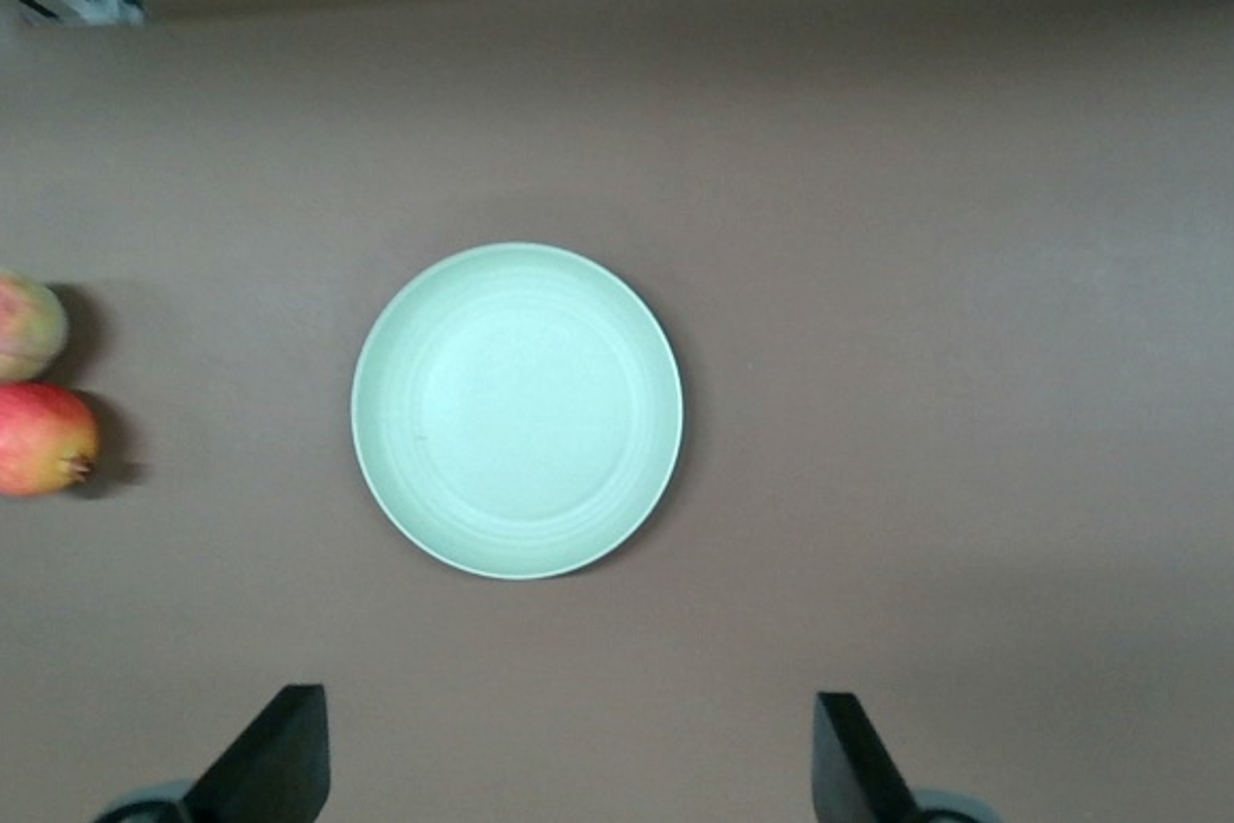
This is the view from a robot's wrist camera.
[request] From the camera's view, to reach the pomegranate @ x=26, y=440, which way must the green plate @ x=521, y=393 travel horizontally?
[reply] Left
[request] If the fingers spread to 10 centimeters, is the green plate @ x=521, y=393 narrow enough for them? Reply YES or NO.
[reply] NO
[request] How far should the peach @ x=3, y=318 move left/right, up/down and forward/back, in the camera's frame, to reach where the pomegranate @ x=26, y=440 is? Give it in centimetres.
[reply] Right 1.9 centimeters, down 8.1 centimeters, back 0.4 centimeters
